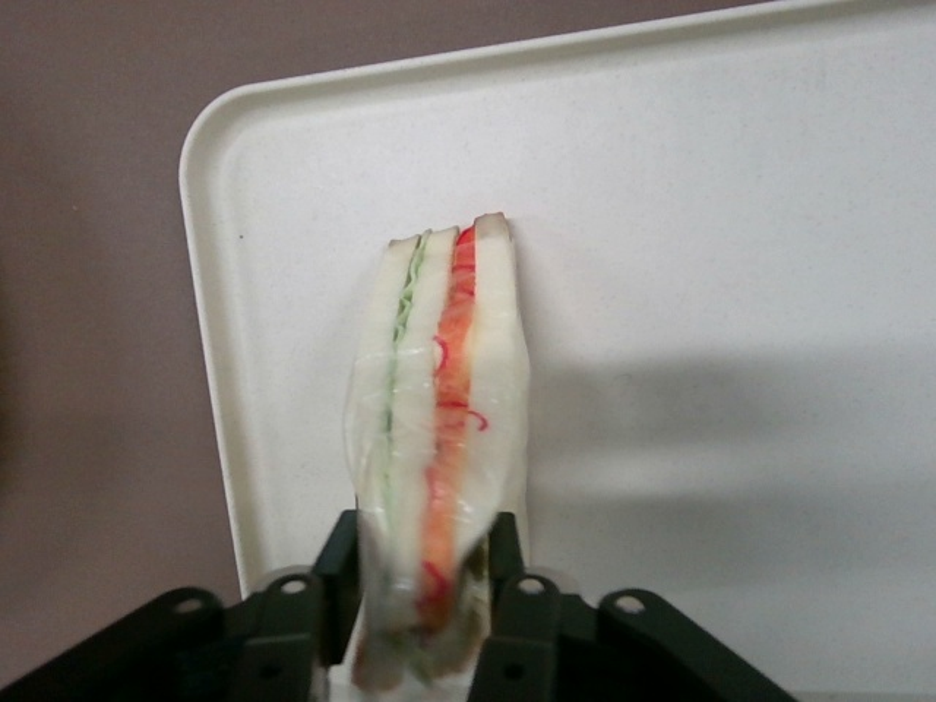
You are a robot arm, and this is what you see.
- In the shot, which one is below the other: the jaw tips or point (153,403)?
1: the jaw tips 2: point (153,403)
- 1
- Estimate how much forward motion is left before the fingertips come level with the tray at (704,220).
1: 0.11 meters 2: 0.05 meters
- 2
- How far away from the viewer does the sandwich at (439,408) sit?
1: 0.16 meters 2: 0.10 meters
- 1
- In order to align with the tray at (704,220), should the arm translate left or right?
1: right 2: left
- 1
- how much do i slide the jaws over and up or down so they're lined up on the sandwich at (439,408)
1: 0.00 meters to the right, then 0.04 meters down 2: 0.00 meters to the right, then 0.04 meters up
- 2
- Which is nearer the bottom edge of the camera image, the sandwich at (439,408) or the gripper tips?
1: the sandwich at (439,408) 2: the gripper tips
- 2
